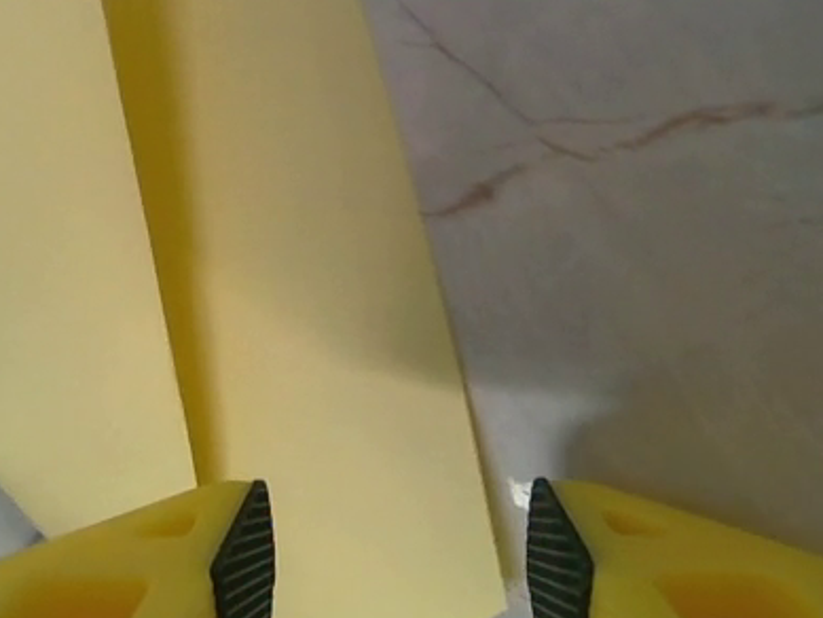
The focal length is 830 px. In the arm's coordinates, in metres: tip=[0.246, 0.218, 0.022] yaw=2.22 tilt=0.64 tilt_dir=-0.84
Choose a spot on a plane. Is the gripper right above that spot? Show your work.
Plane: at (246, 225)
Where the gripper would land: (461, 451)
Offset right in the picture: about -0.034 m
Offset up in the picture: about 0.022 m
Picture right, in the arm's axes = (cos(yaw), sin(yaw)) = (cos(2.22), sin(2.22)) = (-0.605, 0.797)
Picture up, in the arm's axes = (-sin(yaw), cos(yaw)) = (-0.797, -0.605)
Move = offset right * picture right + offset up * picture up = -0.034 * (-0.605, 0.797) + 0.022 * (-0.797, -0.605) = (0.003, -0.040) m
New position = tip + move = (0.246, 0.218) + (0.003, -0.040) = (0.249, 0.178) m
Distance to move = sqrt(0.003^2 + (-0.040)^2) = 0.040 m
Lined up (within 0.02 m)? 0.040 >= 0.02, so no
